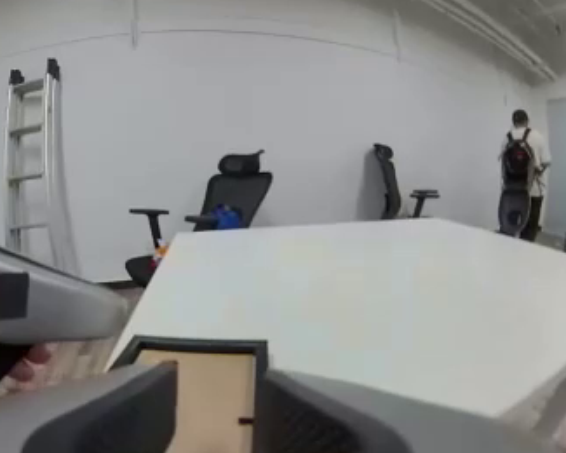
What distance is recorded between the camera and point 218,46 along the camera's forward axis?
1955mm

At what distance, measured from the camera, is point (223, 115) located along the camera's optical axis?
2.073 metres

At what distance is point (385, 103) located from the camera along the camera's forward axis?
2.669 metres

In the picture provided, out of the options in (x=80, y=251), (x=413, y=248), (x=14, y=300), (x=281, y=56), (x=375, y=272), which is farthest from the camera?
(x=281, y=56)

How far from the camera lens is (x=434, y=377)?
177mm

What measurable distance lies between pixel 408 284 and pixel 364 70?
9.262 ft

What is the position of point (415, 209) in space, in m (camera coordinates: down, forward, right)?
(-0.155, 2.414, 1.231)

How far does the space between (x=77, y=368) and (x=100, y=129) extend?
175.6cm

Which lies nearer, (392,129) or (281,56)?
(281,56)

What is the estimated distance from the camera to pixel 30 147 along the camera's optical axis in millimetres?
1447

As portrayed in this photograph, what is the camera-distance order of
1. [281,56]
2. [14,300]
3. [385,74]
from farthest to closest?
1. [385,74]
2. [281,56]
3. [14,300]

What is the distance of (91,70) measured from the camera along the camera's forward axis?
158.3 cm

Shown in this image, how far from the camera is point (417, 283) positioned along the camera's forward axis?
1.159ft

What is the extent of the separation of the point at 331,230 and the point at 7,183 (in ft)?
7.310

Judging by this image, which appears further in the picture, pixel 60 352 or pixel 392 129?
pixel 392 129

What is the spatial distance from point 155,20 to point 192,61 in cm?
50.4

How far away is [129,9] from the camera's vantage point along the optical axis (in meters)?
1.603

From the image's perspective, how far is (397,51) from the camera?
2.654 meters

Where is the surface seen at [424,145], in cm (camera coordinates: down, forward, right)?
(-92.8, 295.2, 165.9)

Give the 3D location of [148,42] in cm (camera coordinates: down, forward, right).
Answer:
(-154.5, 172.6, -102.2)

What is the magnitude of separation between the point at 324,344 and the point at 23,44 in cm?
292.3

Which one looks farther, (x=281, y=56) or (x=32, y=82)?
(x=281, y=56)

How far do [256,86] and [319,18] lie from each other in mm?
1035
